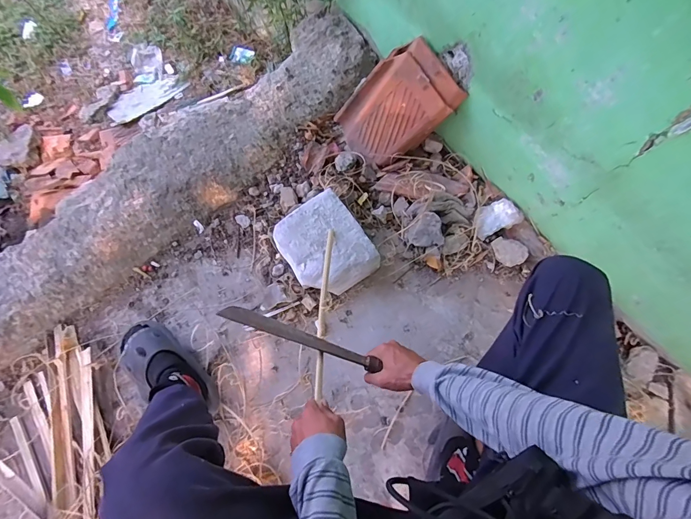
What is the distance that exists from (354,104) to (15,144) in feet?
5.200

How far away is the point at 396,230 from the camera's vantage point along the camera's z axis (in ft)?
3.322

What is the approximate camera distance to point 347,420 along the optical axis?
0.865m

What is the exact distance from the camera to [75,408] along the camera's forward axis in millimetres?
871

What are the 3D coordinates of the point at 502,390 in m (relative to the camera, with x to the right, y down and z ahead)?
(0.219, 0.183, 0.522)

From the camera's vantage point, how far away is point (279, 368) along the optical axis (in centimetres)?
91.4

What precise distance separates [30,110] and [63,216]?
1282mm

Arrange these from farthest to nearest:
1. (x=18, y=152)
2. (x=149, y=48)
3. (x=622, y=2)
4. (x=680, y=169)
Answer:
(x=149, y=48)
(x=18, y=152)
(x=680, y=169)
(x=622, y=2)

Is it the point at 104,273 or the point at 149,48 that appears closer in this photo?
the point at 104,273

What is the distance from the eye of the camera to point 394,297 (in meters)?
0.963

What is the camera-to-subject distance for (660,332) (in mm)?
813

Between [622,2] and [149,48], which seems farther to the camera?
[149,48]

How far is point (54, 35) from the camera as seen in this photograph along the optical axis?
6.509ft

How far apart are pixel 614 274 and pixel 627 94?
411mm

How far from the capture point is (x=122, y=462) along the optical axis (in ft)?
1.316

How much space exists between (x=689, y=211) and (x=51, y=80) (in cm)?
254.2

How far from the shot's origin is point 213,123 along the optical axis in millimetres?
1070

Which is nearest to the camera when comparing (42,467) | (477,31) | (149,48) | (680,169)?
(680,169)

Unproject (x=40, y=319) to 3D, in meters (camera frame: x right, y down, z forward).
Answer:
(-0.753, 0.147, 0.919)

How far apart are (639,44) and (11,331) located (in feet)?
4.501

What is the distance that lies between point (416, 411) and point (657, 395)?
0.535m

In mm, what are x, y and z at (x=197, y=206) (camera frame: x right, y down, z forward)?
(-407, -145, 1027)

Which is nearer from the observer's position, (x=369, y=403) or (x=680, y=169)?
(x=680, y=169)
